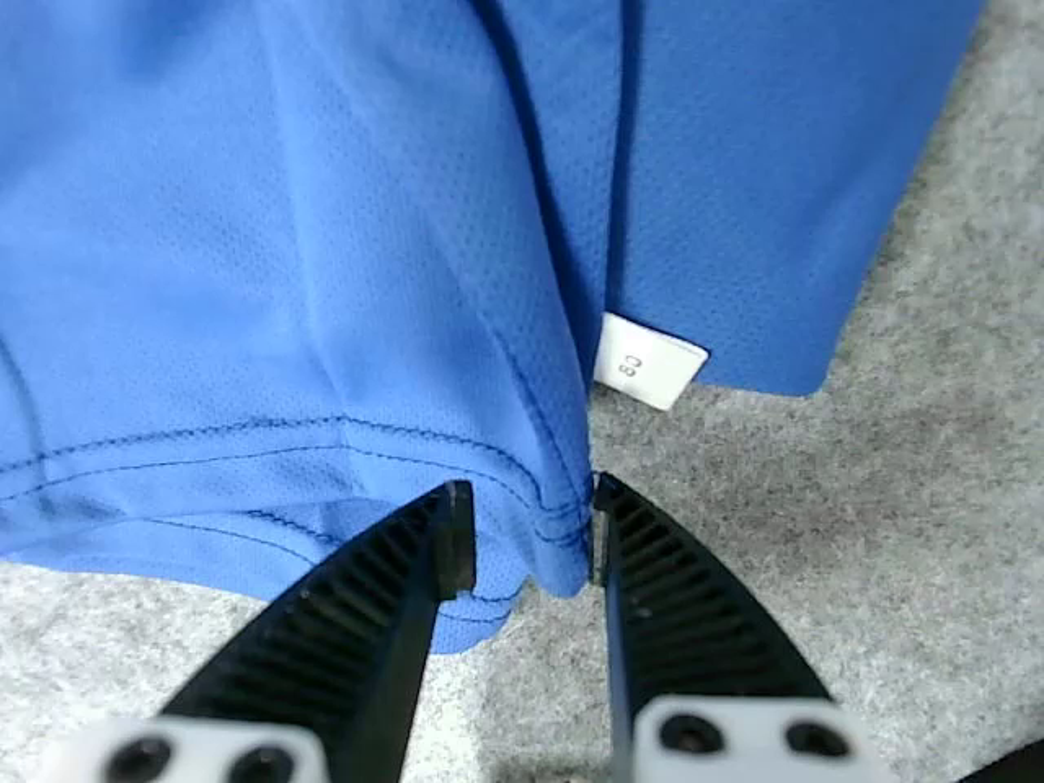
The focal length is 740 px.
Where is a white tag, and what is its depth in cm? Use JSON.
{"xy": [650, 366], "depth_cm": 13.7}
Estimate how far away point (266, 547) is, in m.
0.167
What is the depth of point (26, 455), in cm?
16.1
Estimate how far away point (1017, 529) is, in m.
0.171
